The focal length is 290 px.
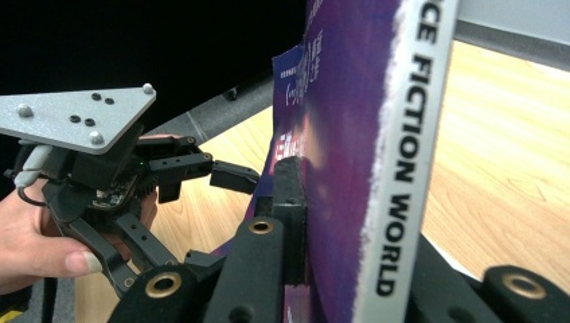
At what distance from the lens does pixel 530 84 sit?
347 millimetres

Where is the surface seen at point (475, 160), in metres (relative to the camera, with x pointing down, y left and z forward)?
(-0.001, -0.193, 0.293)

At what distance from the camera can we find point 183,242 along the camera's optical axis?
0.309 m

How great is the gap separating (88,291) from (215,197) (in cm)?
15.6

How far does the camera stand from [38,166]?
0.154 metres

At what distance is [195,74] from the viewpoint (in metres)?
1.295

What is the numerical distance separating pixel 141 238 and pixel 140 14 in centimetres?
111.0

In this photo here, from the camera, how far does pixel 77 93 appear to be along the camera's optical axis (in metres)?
0.168

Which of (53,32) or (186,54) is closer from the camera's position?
(53,32)

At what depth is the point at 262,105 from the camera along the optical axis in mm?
1562

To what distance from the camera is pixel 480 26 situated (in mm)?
1409

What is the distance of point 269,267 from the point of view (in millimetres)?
61

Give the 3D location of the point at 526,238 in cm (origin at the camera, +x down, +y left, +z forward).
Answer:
(6.2, -19.4, 23.2)

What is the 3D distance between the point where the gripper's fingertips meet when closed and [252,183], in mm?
140

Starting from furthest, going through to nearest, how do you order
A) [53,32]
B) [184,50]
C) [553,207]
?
[184,50] > [53,32] > [553,207]

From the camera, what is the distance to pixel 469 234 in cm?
24.5

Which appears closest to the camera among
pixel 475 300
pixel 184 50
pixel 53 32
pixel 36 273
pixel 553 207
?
pixel 475 300

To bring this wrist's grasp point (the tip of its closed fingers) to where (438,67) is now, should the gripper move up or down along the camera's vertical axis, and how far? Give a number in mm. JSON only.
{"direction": "up", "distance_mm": 19}

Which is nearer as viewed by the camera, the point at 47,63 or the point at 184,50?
the point at 47,63

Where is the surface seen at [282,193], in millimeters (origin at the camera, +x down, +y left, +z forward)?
(10, 0, 91)

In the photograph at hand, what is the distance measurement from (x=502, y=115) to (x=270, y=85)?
144.9 centimetres

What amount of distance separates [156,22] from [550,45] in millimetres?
1601

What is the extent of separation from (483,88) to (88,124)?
416 millimetres

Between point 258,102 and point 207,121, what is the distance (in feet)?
0.962

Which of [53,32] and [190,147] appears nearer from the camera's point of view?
[190,147]

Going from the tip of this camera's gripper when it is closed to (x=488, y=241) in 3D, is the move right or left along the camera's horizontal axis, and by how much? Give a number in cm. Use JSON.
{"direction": "right", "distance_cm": 15.9}

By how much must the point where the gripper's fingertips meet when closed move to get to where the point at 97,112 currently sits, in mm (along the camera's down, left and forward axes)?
(-35, 116, 54)
